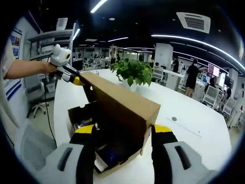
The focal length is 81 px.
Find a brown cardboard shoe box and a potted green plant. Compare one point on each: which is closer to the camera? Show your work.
Brown cardboard shoe box: pixel (78, 112), depth ~ 32.5 cm
Potted green plant: pixel (132, 73), depth ~ 60.9 cm
Depths: 32.5 < 60.9
Closer to the camera: brown cardboard shoe box
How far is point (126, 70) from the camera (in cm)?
60.3
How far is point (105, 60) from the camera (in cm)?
581.8
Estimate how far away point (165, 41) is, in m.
4.171
